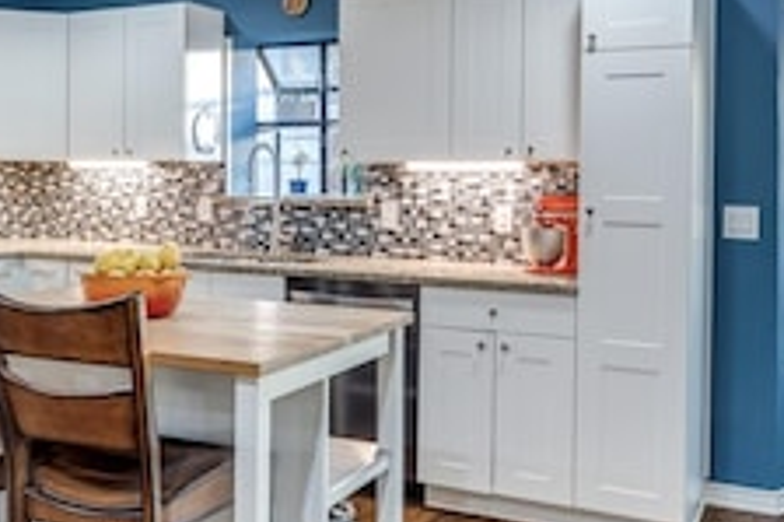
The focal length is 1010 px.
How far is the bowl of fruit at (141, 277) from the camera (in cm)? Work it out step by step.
Edge pixels: (81, 281), (187, 281)
Physical span ≈ 28.2 cm
Span in pixels = 187 - 81 = 106 px
Distance = focal length * physical span / span in pixels = 1010 * 28.2 / 106 = 268.7 cm
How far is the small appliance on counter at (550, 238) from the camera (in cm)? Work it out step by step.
Edge pixels: (555, 190), (551, 275)
Physical span ≈ 35.1 cm
Span in pixels = sqrt((555 - 551)^2 + (275 - 190)^2) = 85 px
Distance = focal length * physical span / span in pixels = 1010 * 35.1 / 85 = 417.1 cm
